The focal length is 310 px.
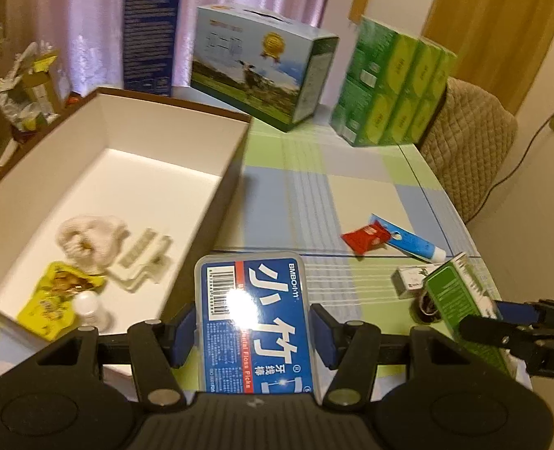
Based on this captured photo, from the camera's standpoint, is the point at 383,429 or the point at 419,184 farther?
the point at 419,184

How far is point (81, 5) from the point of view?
949 millimetres

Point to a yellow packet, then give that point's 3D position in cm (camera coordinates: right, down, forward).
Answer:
[53, 299], at (-23.8, 7.9, 25.9)

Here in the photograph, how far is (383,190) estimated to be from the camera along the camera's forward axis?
55.0cm

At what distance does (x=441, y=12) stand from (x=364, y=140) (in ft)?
1.376

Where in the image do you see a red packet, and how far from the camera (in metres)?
(366, 239), 0.424 metres

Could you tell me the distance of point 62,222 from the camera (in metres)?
0.343

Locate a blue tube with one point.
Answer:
(411, 243)

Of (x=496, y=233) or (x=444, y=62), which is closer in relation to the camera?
(x=444, y=62)

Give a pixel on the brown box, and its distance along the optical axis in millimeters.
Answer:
(176, 109), 391 millimeters

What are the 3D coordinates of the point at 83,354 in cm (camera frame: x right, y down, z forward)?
(-5.3, 3.5, 6.7)

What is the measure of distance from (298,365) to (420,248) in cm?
38.9

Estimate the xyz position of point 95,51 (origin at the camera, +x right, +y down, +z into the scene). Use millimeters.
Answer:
(-882, -880, 1162)

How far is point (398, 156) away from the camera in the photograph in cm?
65.8

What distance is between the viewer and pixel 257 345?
0.129m

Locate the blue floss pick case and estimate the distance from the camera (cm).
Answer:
(253,320), 13.4 cm

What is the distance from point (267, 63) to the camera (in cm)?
52.2

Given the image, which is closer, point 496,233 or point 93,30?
point 496,233

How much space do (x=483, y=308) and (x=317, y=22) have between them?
58.14 inches

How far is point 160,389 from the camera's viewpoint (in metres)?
0.058

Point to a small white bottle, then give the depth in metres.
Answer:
(90, 305), 0.242 metres

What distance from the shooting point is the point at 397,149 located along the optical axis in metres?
0.678

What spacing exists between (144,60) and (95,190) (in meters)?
0.227
